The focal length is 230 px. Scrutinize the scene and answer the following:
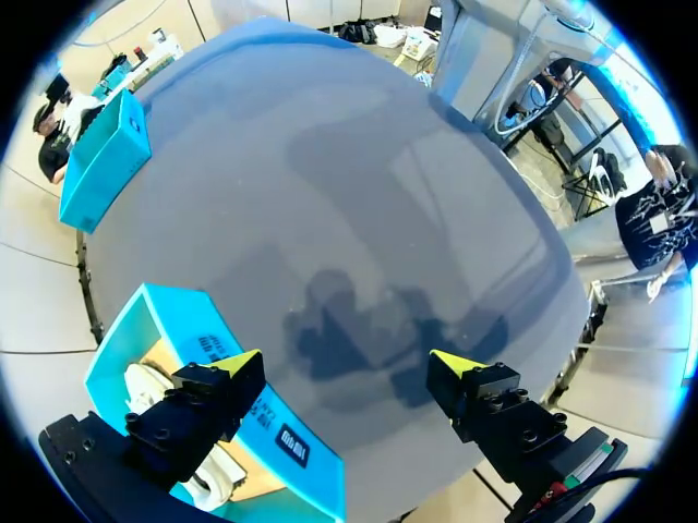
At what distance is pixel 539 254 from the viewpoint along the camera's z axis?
352 mm

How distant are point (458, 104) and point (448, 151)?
0.509 metres

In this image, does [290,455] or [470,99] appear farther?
[470,99]

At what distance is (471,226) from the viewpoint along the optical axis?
0.355m

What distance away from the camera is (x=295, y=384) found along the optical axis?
306 mm

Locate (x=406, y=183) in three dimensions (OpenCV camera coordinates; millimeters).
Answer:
(99, -140, 363)

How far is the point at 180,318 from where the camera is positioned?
21.7 centimetres

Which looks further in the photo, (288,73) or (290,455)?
(288,73)

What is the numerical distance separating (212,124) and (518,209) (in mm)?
684

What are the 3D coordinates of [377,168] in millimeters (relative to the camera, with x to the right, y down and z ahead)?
(52, -168, 366)

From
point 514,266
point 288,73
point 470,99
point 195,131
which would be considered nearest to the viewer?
point 514,266

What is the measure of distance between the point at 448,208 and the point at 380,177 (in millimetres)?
129

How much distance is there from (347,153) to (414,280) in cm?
24.4

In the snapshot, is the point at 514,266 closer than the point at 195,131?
Yes

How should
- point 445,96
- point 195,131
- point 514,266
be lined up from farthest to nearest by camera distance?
point 445,96, point 195,131, point 514,266

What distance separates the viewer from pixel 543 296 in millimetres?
338

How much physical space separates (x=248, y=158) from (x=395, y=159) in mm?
268

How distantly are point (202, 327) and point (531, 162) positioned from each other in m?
2.275

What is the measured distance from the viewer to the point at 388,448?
29.0 cm

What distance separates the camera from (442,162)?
0.373 m

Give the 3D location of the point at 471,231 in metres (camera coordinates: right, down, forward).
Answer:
(0.214, -0.060, 0.353)

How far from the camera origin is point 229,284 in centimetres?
32.7

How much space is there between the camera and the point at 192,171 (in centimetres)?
35.9
